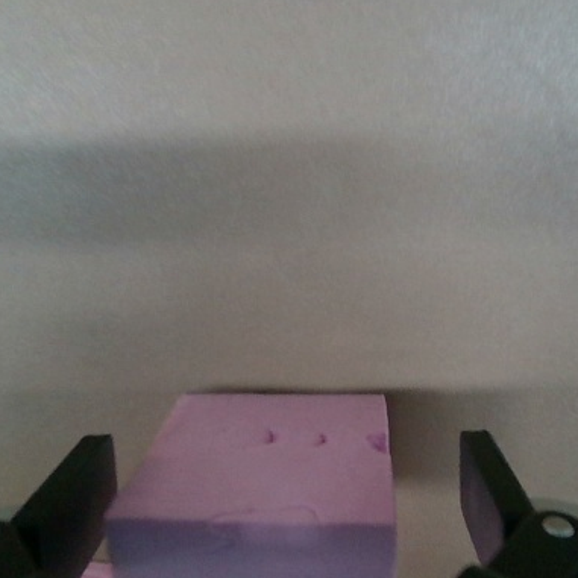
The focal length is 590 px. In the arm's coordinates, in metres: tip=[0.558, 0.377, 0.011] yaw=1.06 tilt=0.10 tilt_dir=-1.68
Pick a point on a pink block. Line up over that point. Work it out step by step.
Pink block: at (257, 498)
Spot straight below the gripper: (289, 440)
Offset right in the image: about -0.002 m
Offset up in the image: about 0.005 m (measured in the arm's xy plane; from this camera angle, the point appears below the landing spot)
Image right, in the arm's axes = (cos(yaw), sin(yaw)) = (cos(1.06), sin(1.06)) = (0.489, 0.872)
Image up, in the arm's axes = (-sin(yaw), cos(yaw)) = (-0.872, 0.489)
Move = offset right * image right + offset up * image up = -0.002 * (0.489, 0.872) + 0.005 * (-0.872, 0.489) = (-0.005, 0.001) m
Goal = tip + move = (0.558, 0.377) + (-0.005, 0.001) = (0.553, 0.378) m
Distance to move = sqrt((-0.005)^2 + 0.001^2) = 0.005 m
Lined up already (within 0.02 m)? 0.005 < 0.02, so yes
